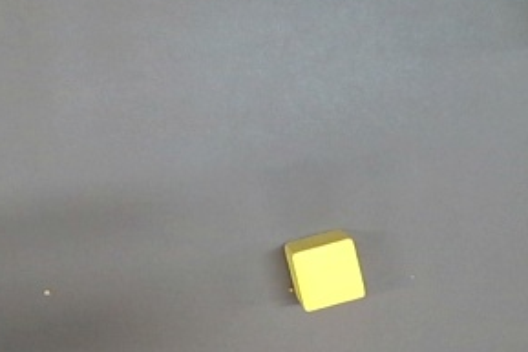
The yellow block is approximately 5.2 cm in width.
